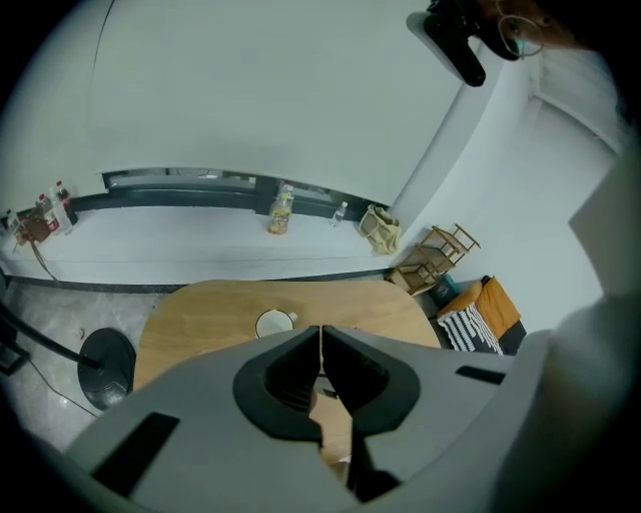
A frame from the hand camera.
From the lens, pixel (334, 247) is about 0.844 m away.
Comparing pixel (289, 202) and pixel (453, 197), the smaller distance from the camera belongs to pixel (289, 202).
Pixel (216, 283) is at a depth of 0.380 m.
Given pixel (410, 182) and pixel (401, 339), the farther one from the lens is pixel (410, 182).
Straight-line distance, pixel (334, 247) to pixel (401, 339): 0.553 m.
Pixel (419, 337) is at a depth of 0.501 m.
